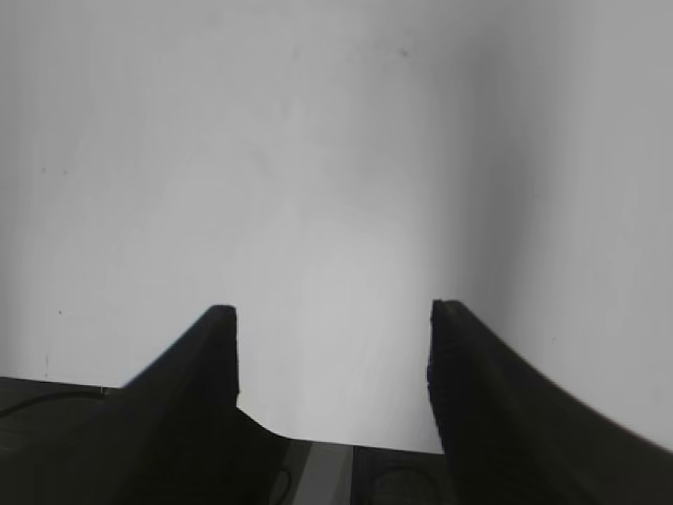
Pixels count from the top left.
Q: Is it the case that the point at 368,266 lies farther from the camera than the point at 184,412? Reply YES or NO.
A: YES
Q: When you look at this picture and think about how far things are from the camera, which would you say is nearer, the point at 334,384 or the point at 158,369?
A: The point at 158,369
Q: Between the point at 142,182 and the point at 398,324, how far is it in metres?
A: Approximately 0.202 meters
